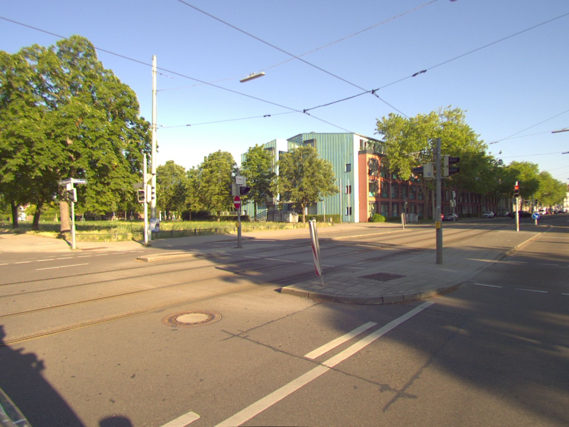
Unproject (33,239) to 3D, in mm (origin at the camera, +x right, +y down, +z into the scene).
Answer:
(-16403, 1627, 22644)

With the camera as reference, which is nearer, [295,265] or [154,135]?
[295,265]

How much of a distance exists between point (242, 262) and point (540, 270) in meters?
8.13

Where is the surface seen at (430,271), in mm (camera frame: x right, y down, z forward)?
(3703, 1422, 9137)

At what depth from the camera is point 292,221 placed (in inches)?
1752

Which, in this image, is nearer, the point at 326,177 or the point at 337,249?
the point at 337,249

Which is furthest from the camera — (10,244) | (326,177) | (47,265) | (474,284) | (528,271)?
(326,177)

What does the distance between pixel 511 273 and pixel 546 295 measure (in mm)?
2658

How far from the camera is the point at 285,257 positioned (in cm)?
1247

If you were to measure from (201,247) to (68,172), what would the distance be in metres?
13.8

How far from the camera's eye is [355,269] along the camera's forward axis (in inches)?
379

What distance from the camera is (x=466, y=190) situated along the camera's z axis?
76.1 metres

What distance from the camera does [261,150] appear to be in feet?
156

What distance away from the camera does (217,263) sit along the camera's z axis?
10986 millimetres

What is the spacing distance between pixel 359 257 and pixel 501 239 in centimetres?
1013

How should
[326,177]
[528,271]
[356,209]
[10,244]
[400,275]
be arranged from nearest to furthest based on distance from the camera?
[400,275] < [528,271] < [10,244] < [326,177] < [356,209]

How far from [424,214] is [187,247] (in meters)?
61.5

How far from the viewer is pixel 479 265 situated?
1028 centimetres

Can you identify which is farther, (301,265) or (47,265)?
(47,265)

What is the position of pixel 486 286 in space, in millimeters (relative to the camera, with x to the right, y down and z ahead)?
(4175, 1459, 7490)

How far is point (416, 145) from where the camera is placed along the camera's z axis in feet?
164

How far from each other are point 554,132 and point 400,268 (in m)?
29.9

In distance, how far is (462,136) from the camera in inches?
1950
